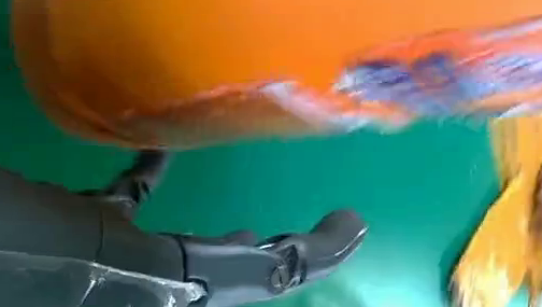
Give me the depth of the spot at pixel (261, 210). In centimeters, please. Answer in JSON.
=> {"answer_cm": 24.3}
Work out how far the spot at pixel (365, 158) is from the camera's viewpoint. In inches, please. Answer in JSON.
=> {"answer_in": 11.5}
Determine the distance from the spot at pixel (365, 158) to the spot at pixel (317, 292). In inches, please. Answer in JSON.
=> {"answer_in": 3.4}
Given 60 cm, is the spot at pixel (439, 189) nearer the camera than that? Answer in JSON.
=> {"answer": true}
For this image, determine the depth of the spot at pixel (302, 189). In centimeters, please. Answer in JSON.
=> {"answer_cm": 26.0}
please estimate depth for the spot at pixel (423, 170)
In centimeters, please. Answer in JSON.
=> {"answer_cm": 33.9}
